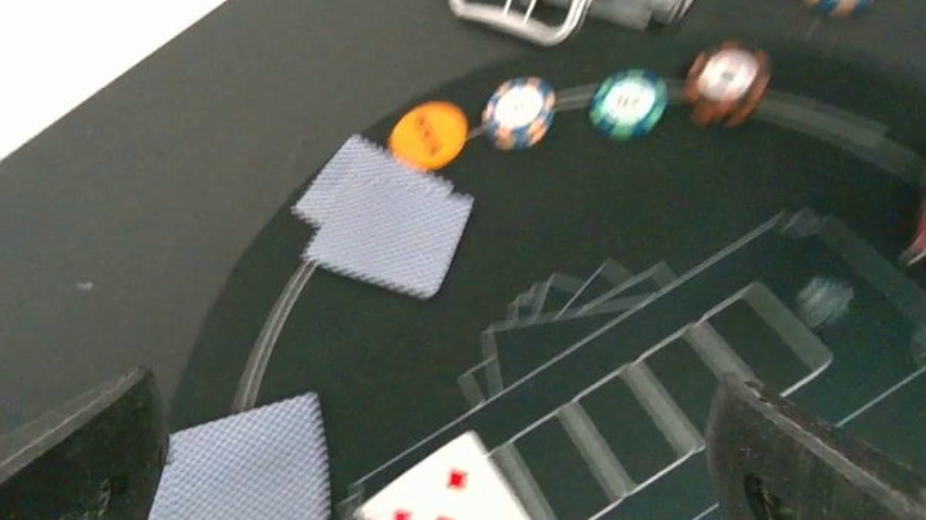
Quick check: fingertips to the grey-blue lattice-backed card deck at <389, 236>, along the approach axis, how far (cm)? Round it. 24
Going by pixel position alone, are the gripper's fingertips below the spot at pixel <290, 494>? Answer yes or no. No.
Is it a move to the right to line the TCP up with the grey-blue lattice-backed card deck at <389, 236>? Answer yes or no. No.
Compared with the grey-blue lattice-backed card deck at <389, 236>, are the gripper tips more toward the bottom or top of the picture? Bottom.
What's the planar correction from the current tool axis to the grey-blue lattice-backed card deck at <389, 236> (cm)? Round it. 3 left; 10 down
